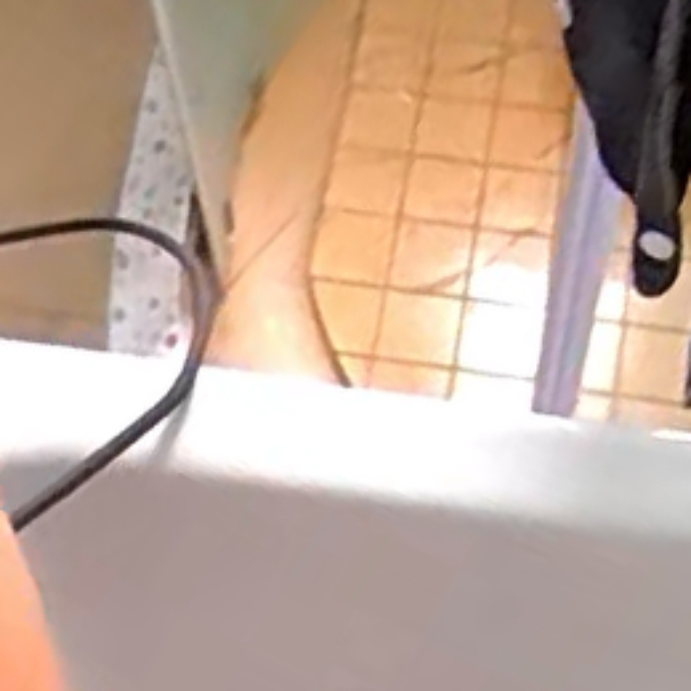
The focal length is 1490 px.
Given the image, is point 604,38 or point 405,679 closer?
point 405,679

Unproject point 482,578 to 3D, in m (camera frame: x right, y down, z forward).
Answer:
(0.039, 0.067, 0.422)

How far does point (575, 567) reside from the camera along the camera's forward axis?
1.370ft

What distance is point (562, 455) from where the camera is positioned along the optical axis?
1.392ft

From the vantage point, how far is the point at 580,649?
0.423m

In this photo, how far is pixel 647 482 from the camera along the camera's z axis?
41.6 cm

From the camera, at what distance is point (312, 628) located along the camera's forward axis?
43.0 cm

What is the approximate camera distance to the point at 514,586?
1.382 ft

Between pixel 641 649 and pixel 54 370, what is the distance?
190mm

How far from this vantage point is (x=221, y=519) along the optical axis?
42.5 centimetres

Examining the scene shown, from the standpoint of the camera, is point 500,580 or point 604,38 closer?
point 500,580

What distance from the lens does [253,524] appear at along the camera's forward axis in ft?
1.396

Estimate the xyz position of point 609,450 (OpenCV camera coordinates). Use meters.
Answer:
(0.075, 0.030, 0.419)

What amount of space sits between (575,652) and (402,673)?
51mm

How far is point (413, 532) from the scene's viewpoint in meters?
0.422

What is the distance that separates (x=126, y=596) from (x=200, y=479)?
41mm

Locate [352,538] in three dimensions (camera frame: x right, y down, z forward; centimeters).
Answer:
(0.2, 5.5, 42.3)
